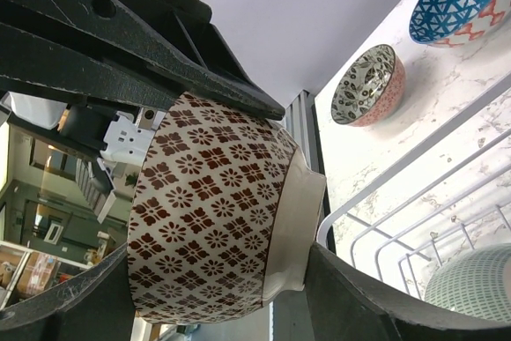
Query: The brown-and-white patterned bowl at (227, 199): which way does the blue bowl at (443, 10) have to move to get there, right or left?
Result: left
Query: Which side is the brown-and-white patterned bowl at (227, 199) on compared to the dish rack at (427, 249) in the image, right or left?
Result: left
Query: Is the width of the brown-and-white patterned bowl at (227, 199) shorter than 0.04 meters? Yes or no?
Result: no
Query: compared to the dish rack at (427, 249), is the brown-and-white patterned bowl at (227, 199) farther from or closer to the camera?
Result: closer
